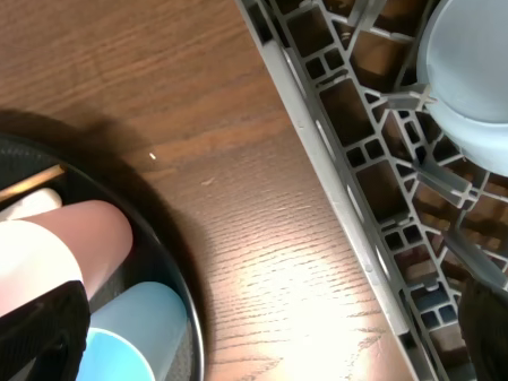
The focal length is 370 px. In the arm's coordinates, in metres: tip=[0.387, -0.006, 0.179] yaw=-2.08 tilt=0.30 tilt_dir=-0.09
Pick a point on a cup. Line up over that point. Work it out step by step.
Cup: at (56, 247)
Going straight down, the gripper lands at: (304, 183)
Error right in the picture: about -0.143 m
Error up in the picture: about -0.028 m
Picture right, in the arm's axes = (cos(yaw), sin(yaw)) = (cos(-2.08), sin(-2.08)) = (-0.487, -0.873)
Picture up, in the arm's axes = (-sin(yaw), cos(yaw)) = (0.873, -0.487)
Move = error right * picture right + error up * picture up = -0.143 * (-0.487, -0.873) + (-0.028) * (0.873, -0.487) = (0.045, 0.138) m
New position = tip + move = (0.387, -0.006) + (0.045, 0.138) = (0.432, 0.132) m
Distance to move = sqrt(0.045^2 + 0.138^2) = 0.145 m
Lined up to begin with (within 0.02 m)? 0.145 >= 0.02, so no
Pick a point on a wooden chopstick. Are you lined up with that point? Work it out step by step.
Wooden chopstick: at (56, 171)
Going straight down, the gripper lands at: (304, 183)
Error right in the picture: about -0.196 m
Error up in the picture: about 0.006 m
Picture right, in the arm's axes = (cos(yaw), sin(yaw)) = (cos(-2.08), sin(-2.08)) = (-0.487, -0.873)
Picture up, in the arm's axes = (-sin(yaw), cos(yaw)) = (0.873, -0.487)
Move = error right * picture right + error up * picture up = -0.196 * (-0.487, -0.873) + 0.006 * (0.873, -0.487) = (0.101, 0.168) m
New position = tip + move = (0.387, -0.006) + (0.101, 0.168) = (0.488, 0.162) m
Distance to move = sqrt(0.101^2 + 0.168^2) = 0.196 m
Lined up (within 0.02 m)? 0.196 >= 0.02, so no
